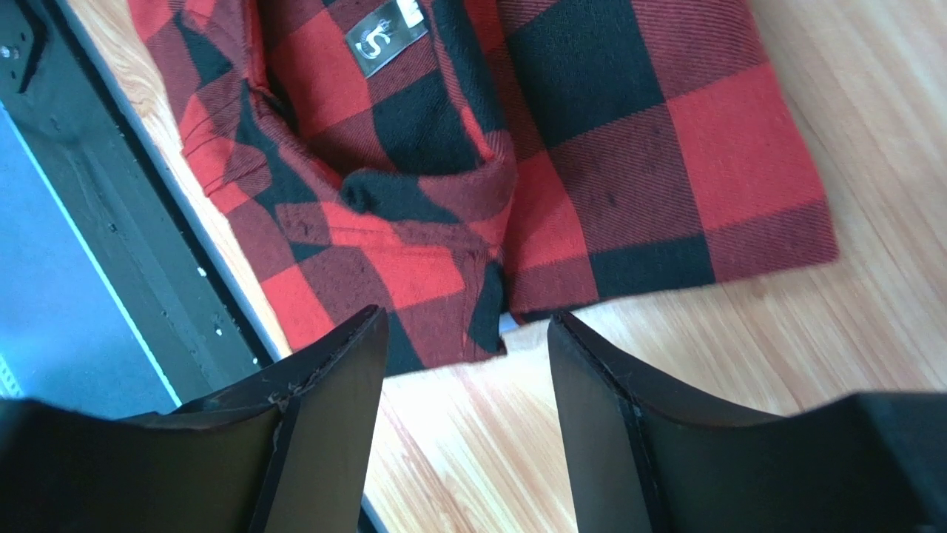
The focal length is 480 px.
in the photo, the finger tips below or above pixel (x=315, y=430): Above
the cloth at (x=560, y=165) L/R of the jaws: Right
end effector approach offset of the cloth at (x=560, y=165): 4.8 cm
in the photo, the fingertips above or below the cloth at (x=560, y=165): Below
